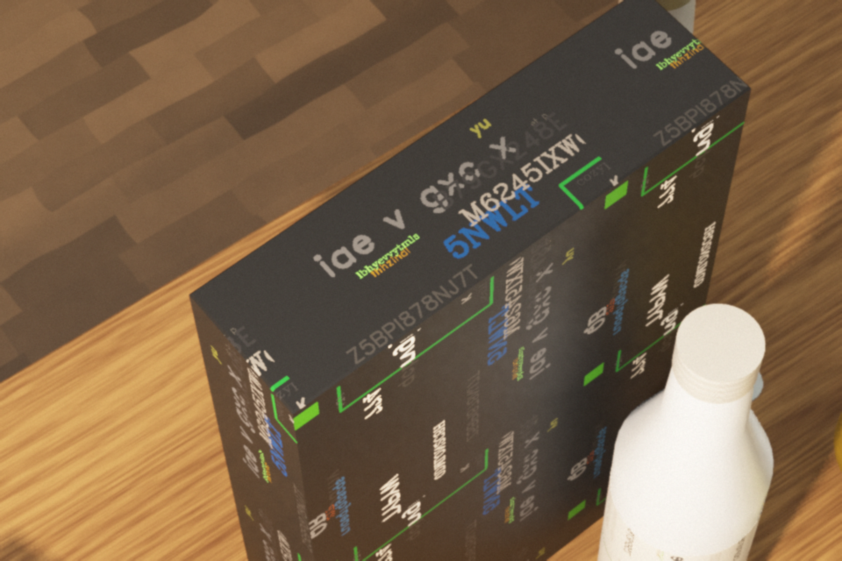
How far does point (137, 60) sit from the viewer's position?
5.912ft

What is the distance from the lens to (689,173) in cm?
70.8

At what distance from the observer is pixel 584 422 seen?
2.692 feet

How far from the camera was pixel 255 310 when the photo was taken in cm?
65.0

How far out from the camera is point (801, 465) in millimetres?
943

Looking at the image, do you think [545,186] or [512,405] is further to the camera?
[512,405]

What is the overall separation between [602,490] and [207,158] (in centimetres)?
90.8

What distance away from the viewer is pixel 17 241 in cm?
171.3

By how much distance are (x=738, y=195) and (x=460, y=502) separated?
29.1 cm

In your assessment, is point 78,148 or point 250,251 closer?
point 250,251

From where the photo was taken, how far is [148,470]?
0.947 meters

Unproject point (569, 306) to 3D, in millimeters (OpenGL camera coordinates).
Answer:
(51, -9, -722)

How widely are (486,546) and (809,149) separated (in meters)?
0.297

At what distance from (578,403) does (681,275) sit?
0.216 ft

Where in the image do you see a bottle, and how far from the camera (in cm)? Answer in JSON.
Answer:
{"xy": [693, 451], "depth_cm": 75.3}

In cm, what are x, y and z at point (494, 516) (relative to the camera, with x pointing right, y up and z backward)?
(2.9, -9.4, -83.0)

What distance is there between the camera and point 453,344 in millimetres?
678

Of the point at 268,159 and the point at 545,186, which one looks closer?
the point at 545,186
